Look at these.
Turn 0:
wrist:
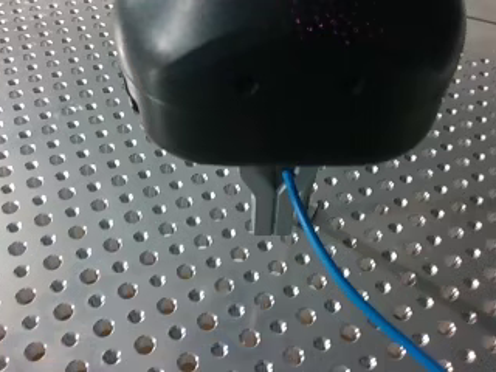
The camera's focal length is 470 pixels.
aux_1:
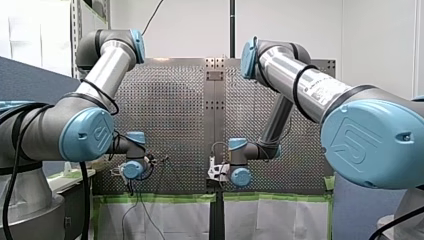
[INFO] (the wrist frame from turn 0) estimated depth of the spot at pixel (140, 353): 196mm
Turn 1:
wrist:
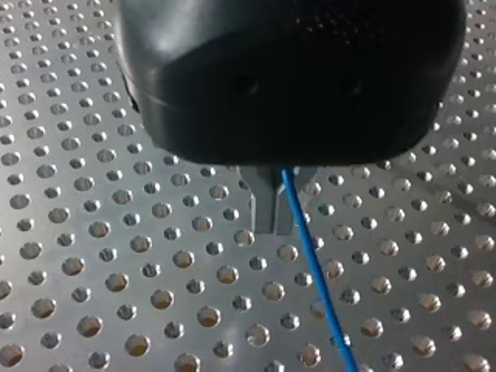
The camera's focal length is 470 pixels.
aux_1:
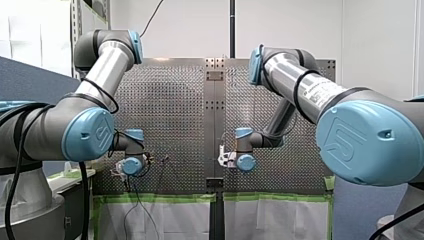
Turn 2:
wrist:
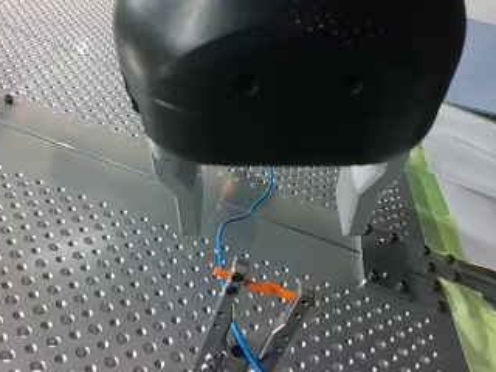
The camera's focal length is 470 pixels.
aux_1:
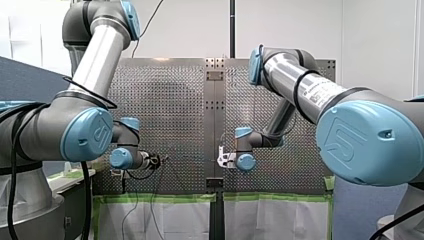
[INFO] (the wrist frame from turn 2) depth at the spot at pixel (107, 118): 560mm
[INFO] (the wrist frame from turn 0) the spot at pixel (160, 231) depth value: 242mm
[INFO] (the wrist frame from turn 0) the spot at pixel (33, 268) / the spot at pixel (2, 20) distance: 241mm
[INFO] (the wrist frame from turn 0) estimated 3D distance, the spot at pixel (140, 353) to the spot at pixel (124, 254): 52mm
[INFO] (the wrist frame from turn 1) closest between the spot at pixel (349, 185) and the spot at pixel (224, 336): the spot at pixel (224, 336)
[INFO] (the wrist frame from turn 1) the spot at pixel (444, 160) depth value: 246mm
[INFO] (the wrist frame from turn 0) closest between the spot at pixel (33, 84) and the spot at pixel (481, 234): the spot at pixel (481, 234)
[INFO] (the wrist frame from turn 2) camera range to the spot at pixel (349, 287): 446mm
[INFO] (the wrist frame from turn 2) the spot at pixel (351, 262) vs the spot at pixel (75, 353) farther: the spot at pixel (351, 262)
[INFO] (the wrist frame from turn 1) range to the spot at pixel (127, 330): 176mm
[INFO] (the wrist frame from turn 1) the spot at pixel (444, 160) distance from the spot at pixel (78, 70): 208mm
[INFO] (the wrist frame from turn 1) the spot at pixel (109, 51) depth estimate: 288mm
